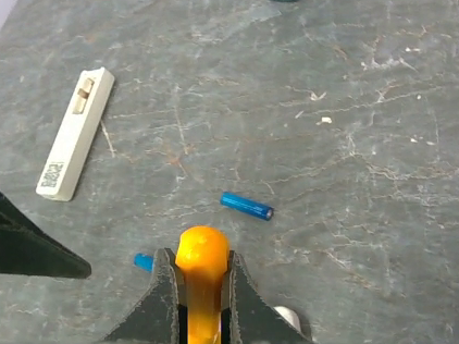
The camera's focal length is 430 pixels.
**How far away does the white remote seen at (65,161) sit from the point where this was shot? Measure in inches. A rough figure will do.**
17 in

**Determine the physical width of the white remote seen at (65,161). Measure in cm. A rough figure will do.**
4 cm

